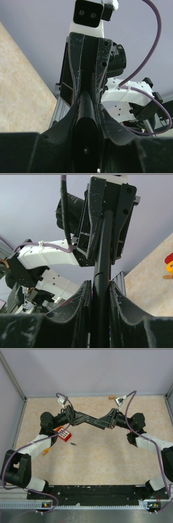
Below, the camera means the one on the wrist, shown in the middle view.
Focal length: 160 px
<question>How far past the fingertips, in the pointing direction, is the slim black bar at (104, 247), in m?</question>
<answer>0.029 metres</answer>
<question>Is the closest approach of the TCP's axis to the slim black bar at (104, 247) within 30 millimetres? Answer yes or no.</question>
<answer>Yes</answer>
